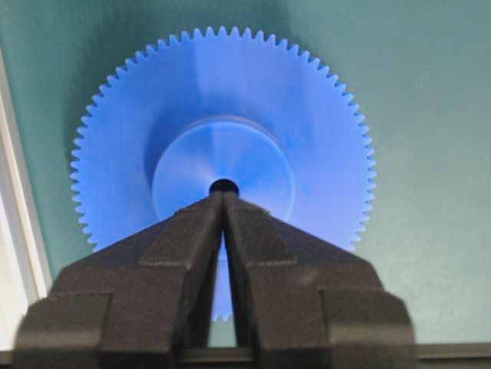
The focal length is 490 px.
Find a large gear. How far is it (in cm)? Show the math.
Pixel: (229, 100)
Edges: (75, 138), (370, 138)
Span in pixels = 370 - 75 = 295 px
Actual span ~ 12.3 cm
Depth = focal length * actual span / span in pixels = 490 * 12.3 / 295 = 20.4 cm
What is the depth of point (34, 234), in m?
0.219
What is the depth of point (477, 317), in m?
0.244
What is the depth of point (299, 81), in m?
0.197
